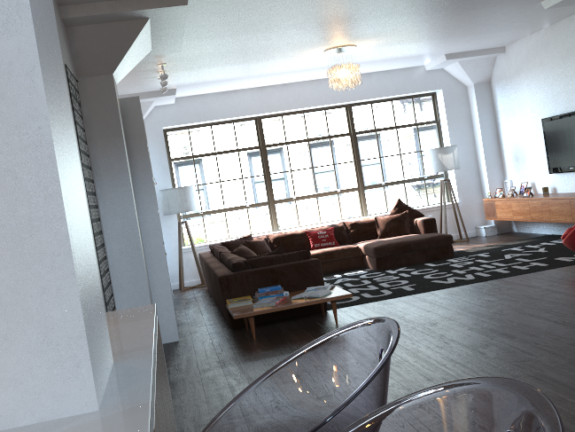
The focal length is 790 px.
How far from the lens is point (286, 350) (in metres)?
6.45

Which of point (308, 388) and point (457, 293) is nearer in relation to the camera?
point (308, 388)

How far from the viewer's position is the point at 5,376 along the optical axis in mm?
1882

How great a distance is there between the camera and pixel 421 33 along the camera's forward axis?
9920mm

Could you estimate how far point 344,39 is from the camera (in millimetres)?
9542

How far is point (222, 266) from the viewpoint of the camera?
8.91 m

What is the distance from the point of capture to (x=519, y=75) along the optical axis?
1198 centimetres

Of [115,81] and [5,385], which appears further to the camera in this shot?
[115,81]

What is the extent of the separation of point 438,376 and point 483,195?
8.86 meters

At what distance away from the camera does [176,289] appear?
491 inches

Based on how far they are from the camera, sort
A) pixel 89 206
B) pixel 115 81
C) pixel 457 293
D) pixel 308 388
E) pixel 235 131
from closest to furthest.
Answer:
pixel 308 388 < pixel 89 206 < pixel 115 81 < pixel 457 293 < pixel 235 131

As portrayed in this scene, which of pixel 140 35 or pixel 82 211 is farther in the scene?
pixel 140 35

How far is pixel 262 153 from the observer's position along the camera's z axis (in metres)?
13.0

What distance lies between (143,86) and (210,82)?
1009 mm

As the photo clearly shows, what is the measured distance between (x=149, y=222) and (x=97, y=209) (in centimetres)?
116

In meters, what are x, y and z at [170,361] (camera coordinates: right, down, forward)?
(-1.00, 1.25, 6.80)

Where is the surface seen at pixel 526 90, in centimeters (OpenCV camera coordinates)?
(364, -190, 1183)

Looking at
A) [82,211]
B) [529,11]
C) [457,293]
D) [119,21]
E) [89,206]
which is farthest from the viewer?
[529,11]

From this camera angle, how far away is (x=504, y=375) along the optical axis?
468 cm

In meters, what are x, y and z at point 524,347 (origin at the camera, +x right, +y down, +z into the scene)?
(1.62, 0.89, 5.28)

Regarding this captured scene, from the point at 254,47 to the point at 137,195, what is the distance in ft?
8.42

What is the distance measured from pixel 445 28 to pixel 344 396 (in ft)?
28.7

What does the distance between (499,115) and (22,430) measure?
12.0m
